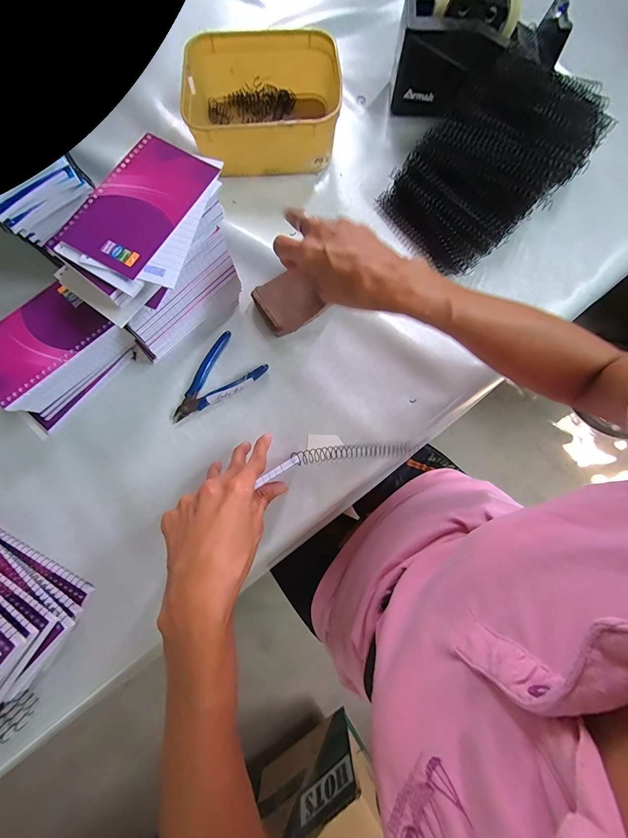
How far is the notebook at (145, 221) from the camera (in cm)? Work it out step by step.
Edges: (162, 139), (109, 271)
Actual span ~ 12.1 cm
Apparent span = sqrt((162 - 109)**2 + (271 - 139)**2) = 142 px
Focal length ~ 320 px
Depth = focal length * actual span / apparent span = 320 * 12.1 / 142 = 27.3 cm
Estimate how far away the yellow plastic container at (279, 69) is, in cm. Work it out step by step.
Edges: (179, 102), (342, 102)
Actual span ~ 21.7 cm
Apparent span = 342 - 179 = 163 px
Depth = focal length * actual span / apparent span = 320 * 21.7 / 163 = 42.6 cm
